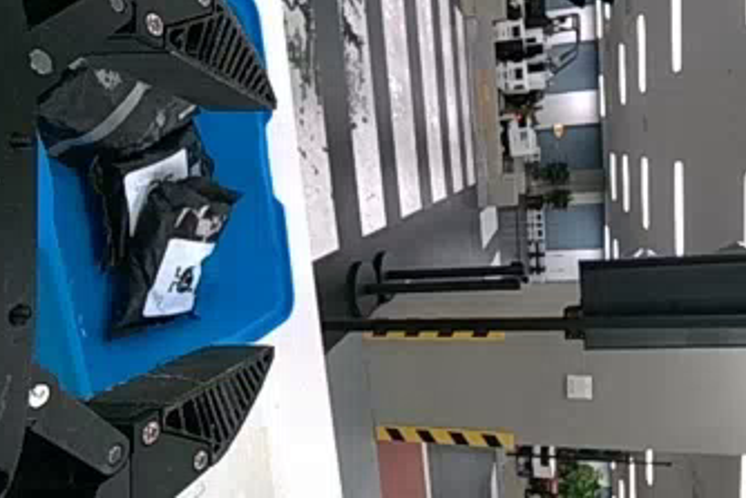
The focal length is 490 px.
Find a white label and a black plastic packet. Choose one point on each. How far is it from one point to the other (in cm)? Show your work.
White label: pixel (170, 298), depth ≈ 38.8 cm
Black plastic packet: pixel (186, 211), depth ≈ 37.2 cm
Offset in the image plane ≈ 7.3 cm
Depth offset = 38.8 - 37.2 = 1.6 cm
Distance = sqrt(offset in the image plane^2 + depth offset^2) = sqrt(7.3^2 + 1.6^2) = 7.5 cm
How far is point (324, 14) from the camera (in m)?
2.434
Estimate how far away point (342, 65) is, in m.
2.629
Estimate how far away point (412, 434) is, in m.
2.744
